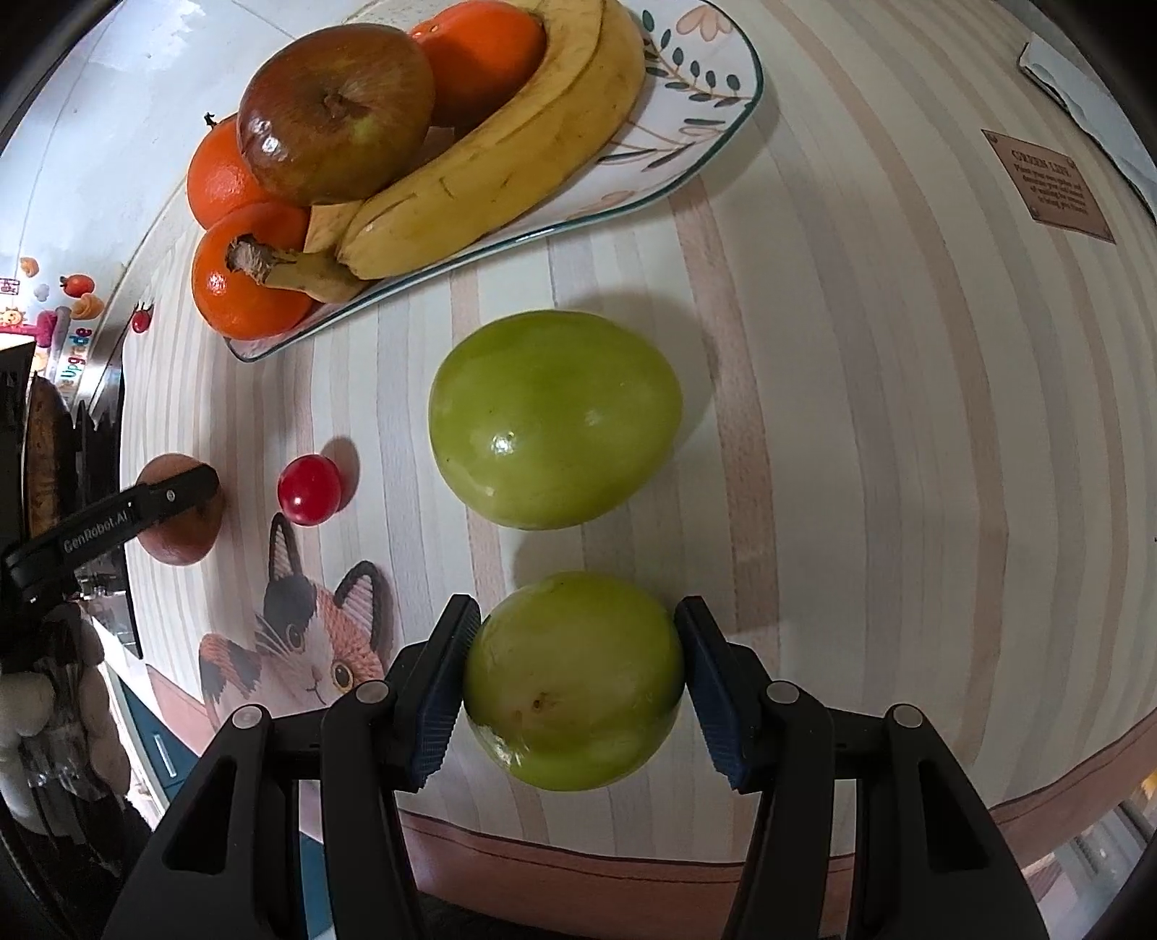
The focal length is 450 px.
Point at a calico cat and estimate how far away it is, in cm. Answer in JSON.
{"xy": [319, 641], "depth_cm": 17.9}
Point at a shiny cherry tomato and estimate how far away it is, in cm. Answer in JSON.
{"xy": [311, 481], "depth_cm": 15.2}
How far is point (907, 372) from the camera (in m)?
0.10
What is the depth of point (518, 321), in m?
0.10
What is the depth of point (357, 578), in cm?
16.8
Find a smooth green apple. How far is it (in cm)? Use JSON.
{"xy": [556, 413], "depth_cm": 8.8}
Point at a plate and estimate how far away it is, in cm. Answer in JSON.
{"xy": [644, 148], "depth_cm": 11.6}
